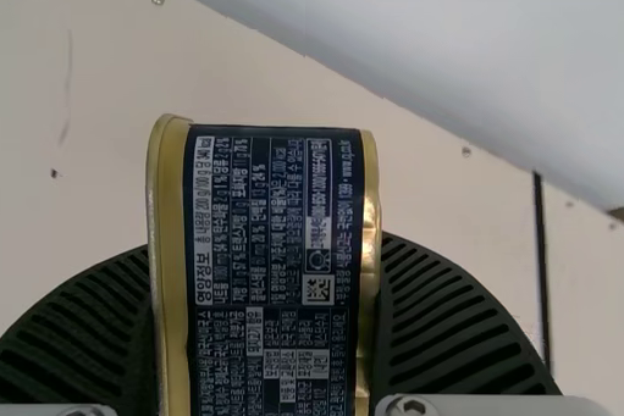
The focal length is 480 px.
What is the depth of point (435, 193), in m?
0.620
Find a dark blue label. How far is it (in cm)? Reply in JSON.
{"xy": [274, 195], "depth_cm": 9.8}
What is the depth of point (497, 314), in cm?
9.7
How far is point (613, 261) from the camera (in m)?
0.812
